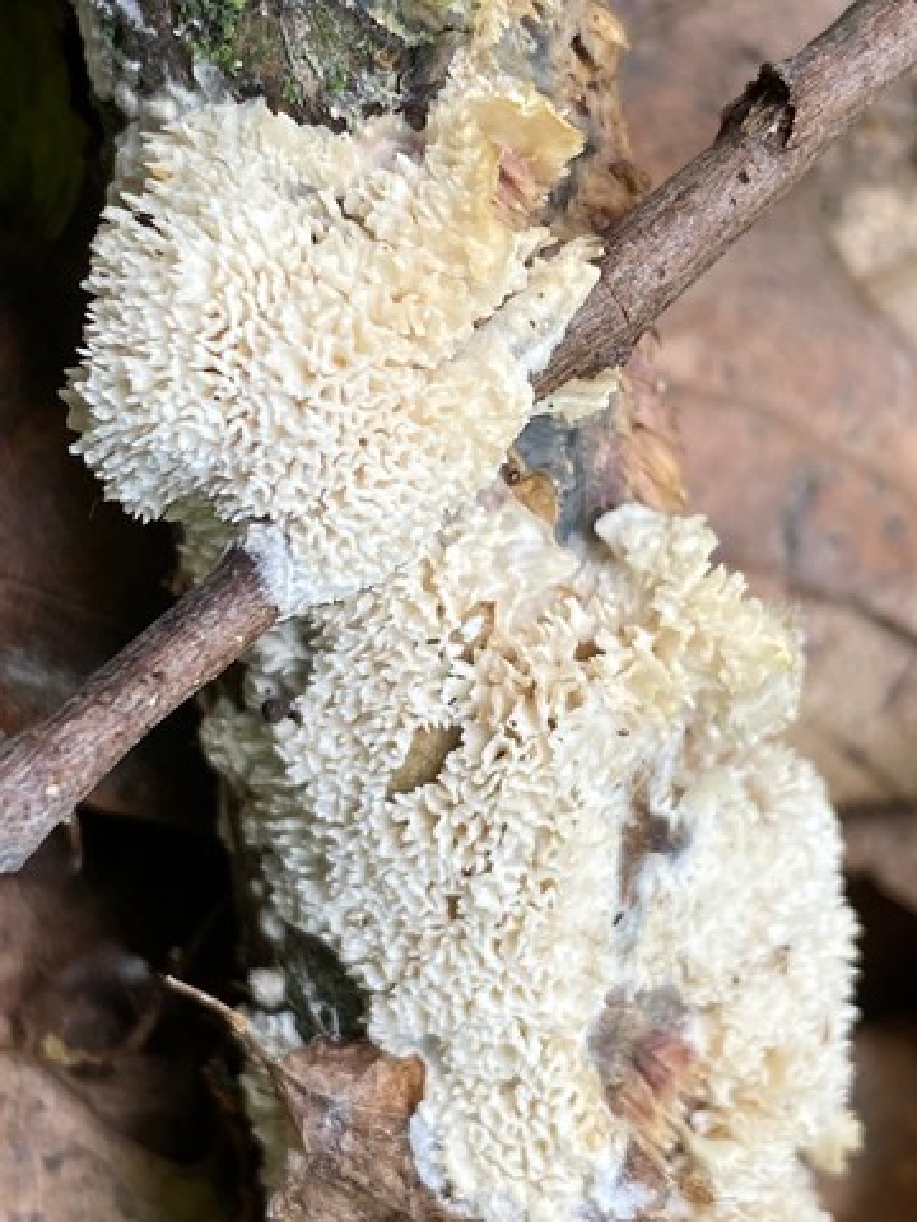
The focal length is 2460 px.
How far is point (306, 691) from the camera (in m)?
0.19
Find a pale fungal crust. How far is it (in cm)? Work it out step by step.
Position in the image: (324, 324)
Edges: (126, 502), (559, 115)
Apparent size = sqrt((559 - 126)^2 + (502 - 115)^2) = 581 px
True size: about 4.0 cm
Depth = focal length * true size / apparent size = 2460 * 4.0 / 581 = 16.9 cm
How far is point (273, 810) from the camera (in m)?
0.19
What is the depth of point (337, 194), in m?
0.17
